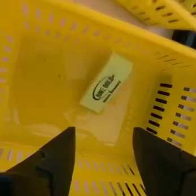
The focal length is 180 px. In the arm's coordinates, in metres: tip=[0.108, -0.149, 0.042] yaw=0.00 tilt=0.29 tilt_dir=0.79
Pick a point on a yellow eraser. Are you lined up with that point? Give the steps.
Yellow eraser: at (106, 83)
Going straight down, the gripper lands at: (89, 115)
Gap right in the image: about 0.010 m
Gap up in the image: about 0.028 m
Image right, in the arm's axes = (cos(yaw), sin(yaw)) = (cos(0.00), sin(0.00)) = (1.000, 0.000)
Image up, in the arm's axes = (-sin(yaw), cos(yaw)) = (0.000, 1.000)
Move = gap right * image right + gap up * image up = 0.010 * (1.000, 0.000) + 0.028 * (0.000, 1.000) = (0.010, 0.028) m
New position = tip + move = (0.108, -0.149) + (0.010, 0.028) = (0.118, -0.121) m
Length of the move = sqrt(0.010^2 + 0.028^2) = 0.030 m
Lined up (within 0.02 m)? 0.030 >= 0.02, so no
